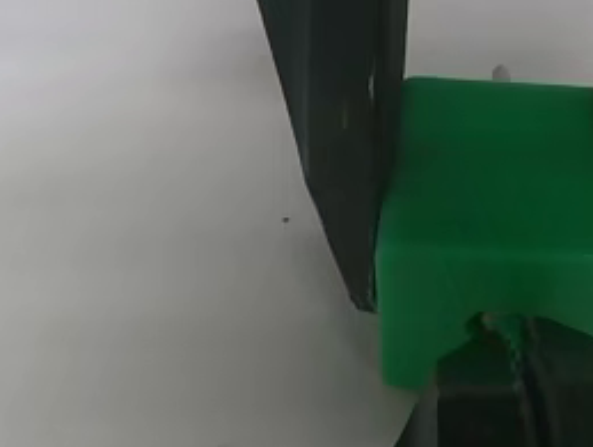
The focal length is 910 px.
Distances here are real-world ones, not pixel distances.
Find the distance between the point at x=133, y=402 and the point at x=223, y=296. Answer: 1.9 centimetres
Find the distance between the point at x=232, y=390 and the point at x=179, y=322. Answer: 1.4 centimetres
Find the distance between the point at x=319, y=195 and the point at x=310, y=354. Answer: 2.6 centimetres
Range to the point at x=133, y=402? Answer: 12.0 centimetres
Is it the case that the point at x=312, y=42 is closer to the camera than the point at x=310, y=354? Answer: Yes
